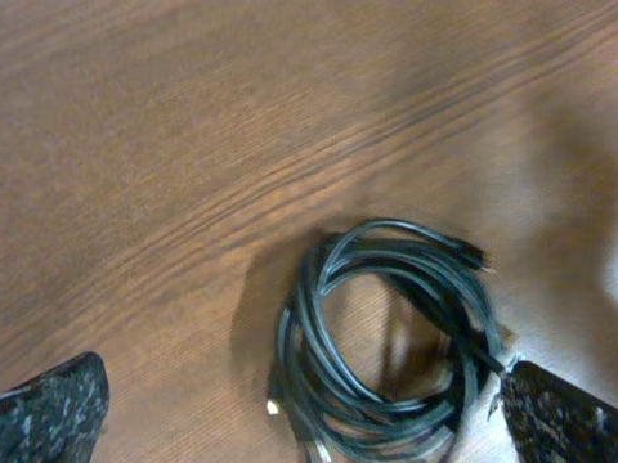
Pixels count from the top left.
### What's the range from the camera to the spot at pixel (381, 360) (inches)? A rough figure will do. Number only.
10

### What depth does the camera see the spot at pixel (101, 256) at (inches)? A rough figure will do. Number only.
9

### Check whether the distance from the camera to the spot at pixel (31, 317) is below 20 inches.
yep

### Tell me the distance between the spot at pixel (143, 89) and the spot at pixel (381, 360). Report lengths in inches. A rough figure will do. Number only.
9

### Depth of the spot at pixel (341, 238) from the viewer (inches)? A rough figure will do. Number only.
10

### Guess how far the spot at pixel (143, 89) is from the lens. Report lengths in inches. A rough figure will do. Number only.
10

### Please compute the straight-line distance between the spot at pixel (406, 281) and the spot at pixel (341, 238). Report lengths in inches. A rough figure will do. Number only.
2

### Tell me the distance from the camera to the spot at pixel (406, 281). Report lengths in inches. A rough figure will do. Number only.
10

